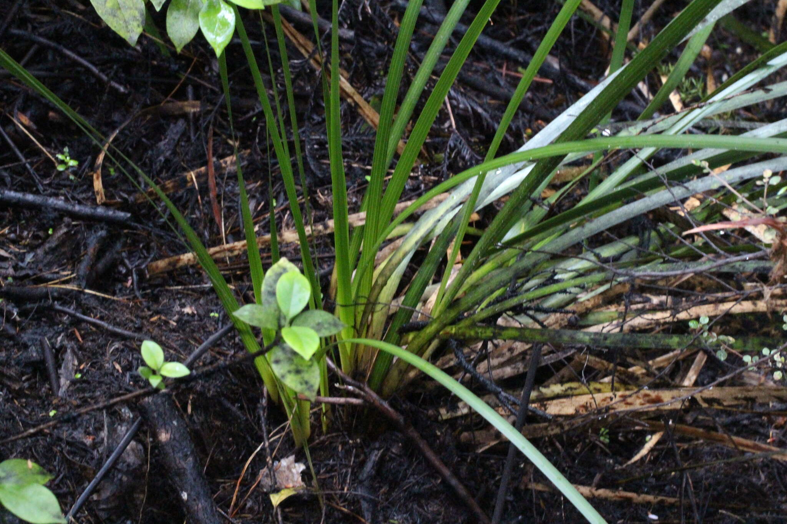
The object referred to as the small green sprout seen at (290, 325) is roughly 11.7 centimeters long.
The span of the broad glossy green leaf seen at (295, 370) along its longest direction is 5.2 centimeters.
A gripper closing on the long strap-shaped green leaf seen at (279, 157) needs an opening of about 1.3 centimeters.
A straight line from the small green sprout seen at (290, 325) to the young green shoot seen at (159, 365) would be 13.6 centimeters long.
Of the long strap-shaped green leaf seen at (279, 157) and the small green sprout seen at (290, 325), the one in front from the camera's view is the small green sprout.
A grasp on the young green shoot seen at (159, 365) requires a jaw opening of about 4.2 centimeters.
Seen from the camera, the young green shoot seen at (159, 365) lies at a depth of 65.2 centimeters.
